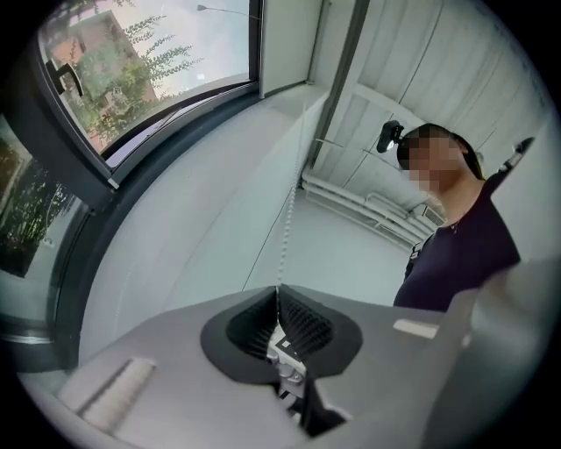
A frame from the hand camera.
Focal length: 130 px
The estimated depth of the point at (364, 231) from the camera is 2.038 m.
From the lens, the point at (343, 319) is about 0.054 m away.
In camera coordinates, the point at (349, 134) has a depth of 1.356 m.
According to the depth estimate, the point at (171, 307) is 0.173 m from the camera.
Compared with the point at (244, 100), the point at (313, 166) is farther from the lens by 1.387 m.
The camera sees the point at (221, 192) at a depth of 0.256 m.
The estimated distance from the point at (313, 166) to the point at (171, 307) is 2.042 m.
